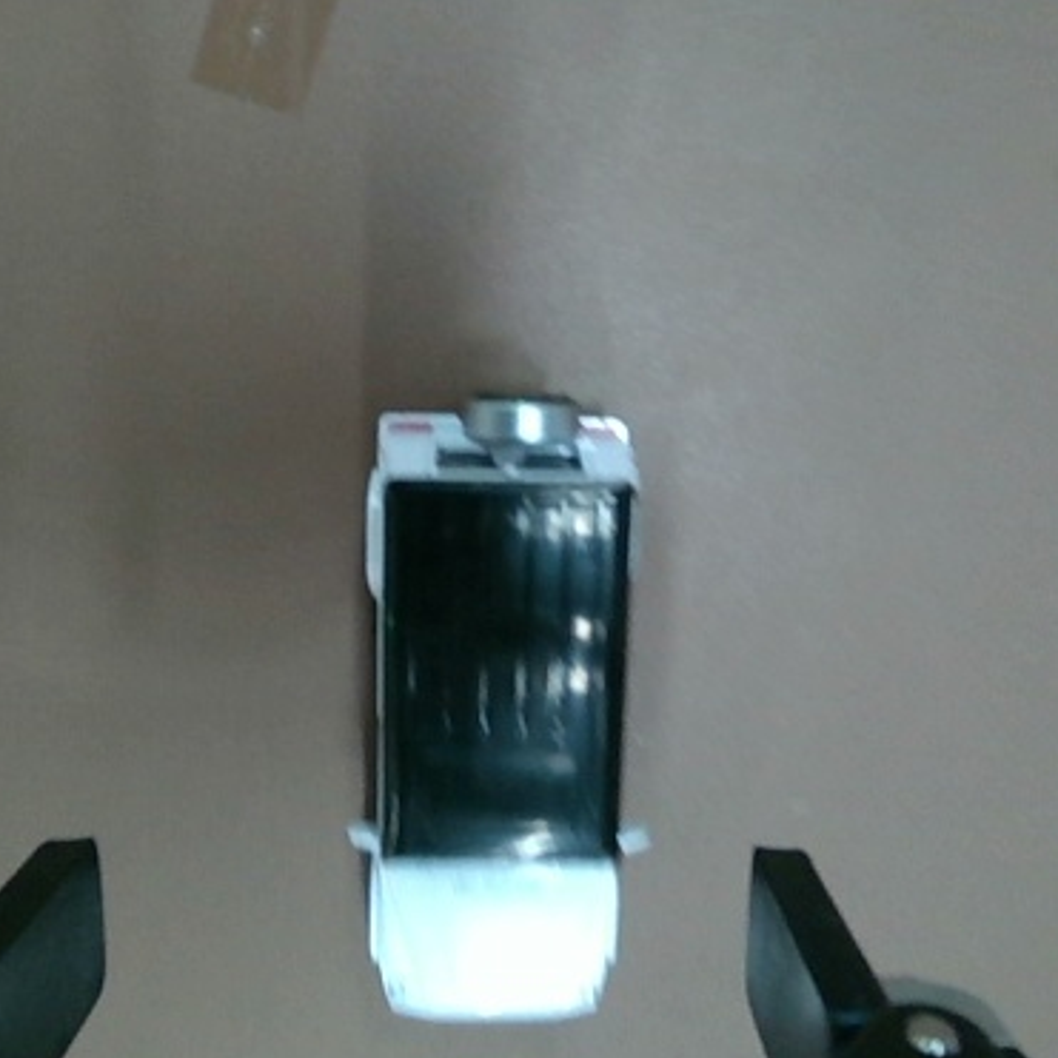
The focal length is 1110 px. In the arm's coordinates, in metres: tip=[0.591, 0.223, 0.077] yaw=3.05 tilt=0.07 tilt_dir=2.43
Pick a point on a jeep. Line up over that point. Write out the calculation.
Jeep: at (503, 728)
Going straight down, the gripper lands at: (435, 788)
Error right in the picture ~ 0.012 m
Error up in the picture ~ 0.011 m
Picture right, in the arm's axes = (cos(yaw), sin(yaw)) = (cos(3.05), sin(3.05)) = (-0.996, 0.091)
Picture up, in the arm's axes = (-sin(yaw), cos(yaw)) = (-0.091, -0.996)
Move = error right * picture right + error up * picture up = 0.012 * (-0.996, 0.091) + 0.011 * (-0.091, -0.996) = (-0.013, -0.010) m
New position = tip + move = (0.591, 0.223) + (-0.013, -0.010) = (0.578, 0.213) m
Distance to move = sqrt((-0.013)**2 + (-0.010)**2) = 0.016 m
Lined up to begin with (within 0.02 m)? 0.016 < 0.02, so yes
